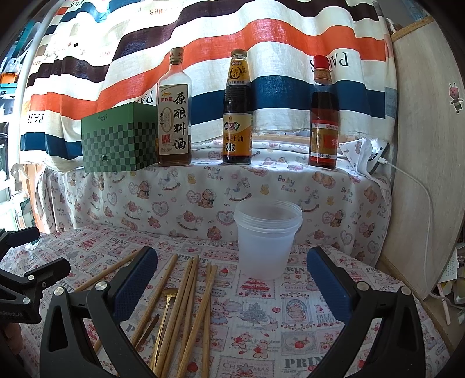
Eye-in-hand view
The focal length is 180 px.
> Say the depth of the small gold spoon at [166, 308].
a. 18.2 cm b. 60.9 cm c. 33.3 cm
a.
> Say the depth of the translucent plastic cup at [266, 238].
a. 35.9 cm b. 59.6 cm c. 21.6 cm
c.
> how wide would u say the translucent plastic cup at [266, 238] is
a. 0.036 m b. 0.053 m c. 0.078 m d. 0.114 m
c.
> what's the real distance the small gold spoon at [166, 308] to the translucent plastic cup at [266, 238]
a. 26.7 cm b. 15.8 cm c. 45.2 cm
b.
